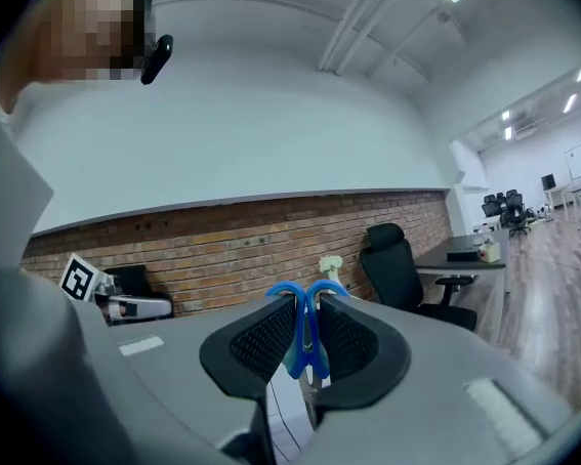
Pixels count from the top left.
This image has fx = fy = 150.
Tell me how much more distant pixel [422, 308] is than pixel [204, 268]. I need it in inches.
Pixel [422, 308] is farther by 5.2 inches.

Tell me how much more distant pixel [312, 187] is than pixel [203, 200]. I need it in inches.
Pixel [312, 187] is farther by 6.1 inches.

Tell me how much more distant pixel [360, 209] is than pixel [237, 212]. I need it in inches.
Pixel [360, 209] is farther by 9.0 inches.

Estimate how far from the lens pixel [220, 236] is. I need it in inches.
I'd say 32.7 inches.

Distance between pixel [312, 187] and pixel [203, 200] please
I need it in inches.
~22.9 inches

